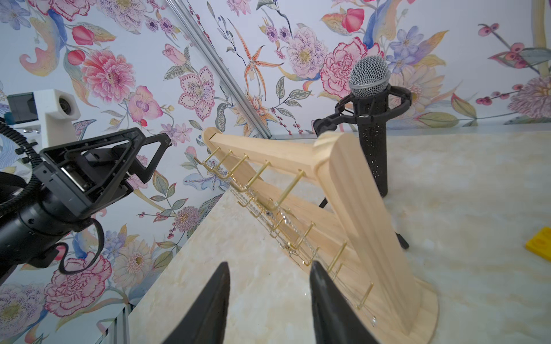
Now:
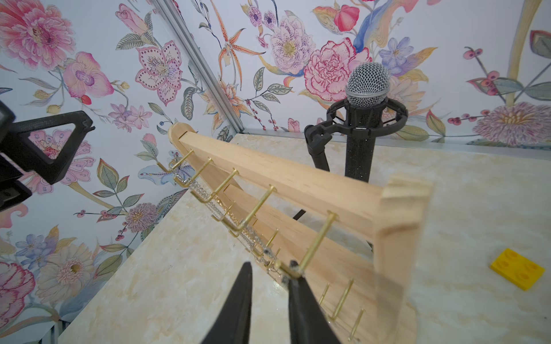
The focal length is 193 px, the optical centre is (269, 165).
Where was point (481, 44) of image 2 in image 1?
[495, 19]
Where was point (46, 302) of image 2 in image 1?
[119, 287]
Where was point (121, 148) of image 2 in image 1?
[169, 160]
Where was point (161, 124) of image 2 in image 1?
[199, 137]
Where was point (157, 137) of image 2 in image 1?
[196, 149]
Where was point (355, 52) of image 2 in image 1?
[366, 48]
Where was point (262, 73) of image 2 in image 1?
[282, 82]
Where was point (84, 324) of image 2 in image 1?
[146, 306]
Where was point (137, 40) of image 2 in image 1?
[179, 70]
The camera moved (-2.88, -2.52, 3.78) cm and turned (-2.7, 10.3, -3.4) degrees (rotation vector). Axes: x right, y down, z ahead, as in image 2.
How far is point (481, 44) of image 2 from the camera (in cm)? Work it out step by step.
Same point in image 1: (495, 19)
Lens distortion: small, but non-square pixels can throw off triangulation
Estimated depth ≈ 27.9 cm
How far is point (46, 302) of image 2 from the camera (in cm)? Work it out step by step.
Same point in image 1: (119, 287)
Lens distortion: small, but non-square pixels can throw off triangulation
Estimated depth ≈ 47.8 cm
